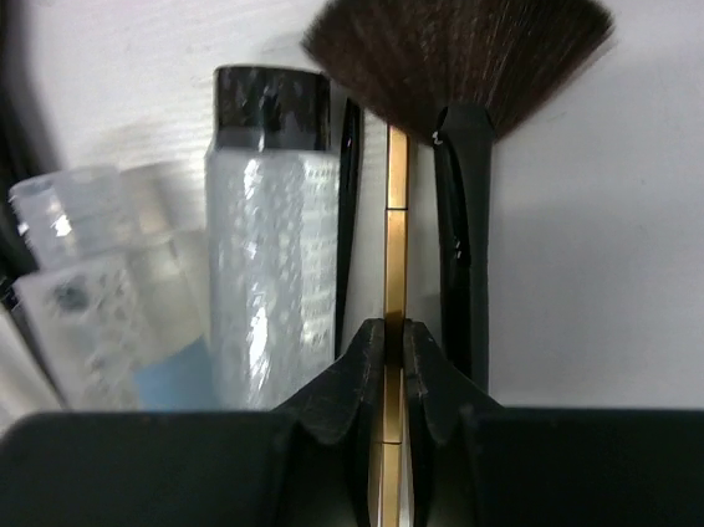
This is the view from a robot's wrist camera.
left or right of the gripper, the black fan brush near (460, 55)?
right
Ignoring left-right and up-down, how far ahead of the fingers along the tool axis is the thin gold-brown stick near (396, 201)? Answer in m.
around 0.020 m
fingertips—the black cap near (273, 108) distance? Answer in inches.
around 2.9 in
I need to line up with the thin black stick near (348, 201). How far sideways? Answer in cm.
1.3 cm left
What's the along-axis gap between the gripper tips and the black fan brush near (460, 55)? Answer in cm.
around 4.1 cm
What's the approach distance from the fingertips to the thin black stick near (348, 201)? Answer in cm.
around 2.2 cm
